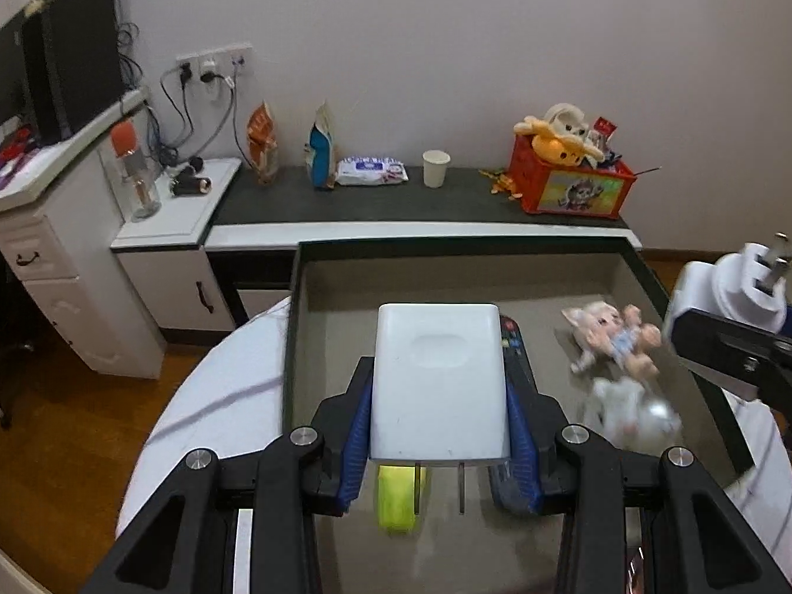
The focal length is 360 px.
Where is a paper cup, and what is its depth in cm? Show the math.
Position in the image: (436, 167)
Edge pixels: (436, 149), (436, 188)
Size in the image = 188 - 149 = 39 px
Actual size ≈ 11.1 cm
Distance = focal length · actual size / size in the image = 360 · 11.1 / 39 = 102.5 cm
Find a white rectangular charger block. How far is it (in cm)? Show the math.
Position in the image: (441, 387)
Edge pixels: (373, 384), (505, 384)
Size in the image = 505 - 373 = 132 px
Actual size ≈ 3.9 cm
Distance = focal length · actual size / size in the image = 360 · 3.9 / 132 = 10.6 cm
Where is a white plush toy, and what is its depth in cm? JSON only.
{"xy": [626, 407], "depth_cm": 18.6}
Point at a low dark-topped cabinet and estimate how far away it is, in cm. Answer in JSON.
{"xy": [385, 202], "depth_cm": 92.4}
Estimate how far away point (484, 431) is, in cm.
9.4
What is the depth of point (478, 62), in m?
0.877
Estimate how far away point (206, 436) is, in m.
0.187
